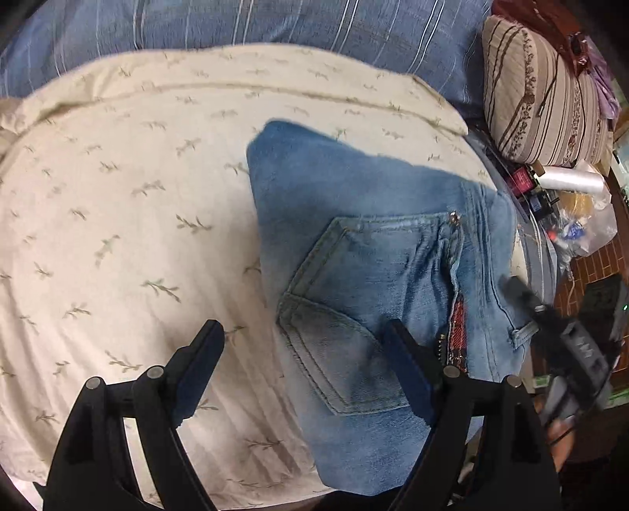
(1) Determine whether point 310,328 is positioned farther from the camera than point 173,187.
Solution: No
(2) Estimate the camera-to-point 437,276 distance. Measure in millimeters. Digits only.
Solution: 125
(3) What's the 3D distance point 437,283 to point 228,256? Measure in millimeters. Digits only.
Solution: 124
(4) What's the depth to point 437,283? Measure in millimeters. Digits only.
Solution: 124
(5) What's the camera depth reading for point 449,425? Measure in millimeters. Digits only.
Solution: 46
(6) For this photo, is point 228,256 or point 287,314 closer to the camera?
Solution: point 287,314
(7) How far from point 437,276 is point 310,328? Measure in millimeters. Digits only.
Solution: 78
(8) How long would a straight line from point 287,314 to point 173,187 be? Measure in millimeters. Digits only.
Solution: 116
